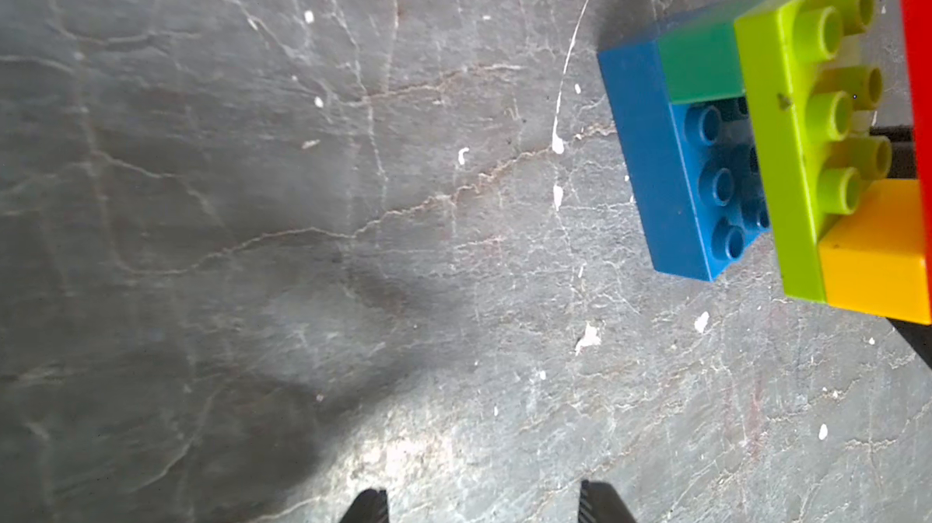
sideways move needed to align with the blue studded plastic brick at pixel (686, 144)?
5.1 centimeters right

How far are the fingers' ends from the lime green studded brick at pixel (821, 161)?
9.7 centimeters

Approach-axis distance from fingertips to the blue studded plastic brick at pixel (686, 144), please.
6.4 centimeters

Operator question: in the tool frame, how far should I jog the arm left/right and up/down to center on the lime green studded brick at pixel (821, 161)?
7.2 centimeters right; 5.0 centimeters up

